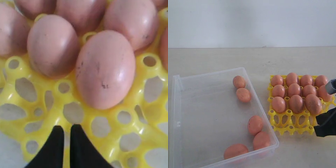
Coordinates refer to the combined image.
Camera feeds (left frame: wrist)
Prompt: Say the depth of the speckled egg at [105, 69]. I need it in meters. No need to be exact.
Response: around 0.13 m

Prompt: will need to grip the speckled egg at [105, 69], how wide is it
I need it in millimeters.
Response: around 42 mm

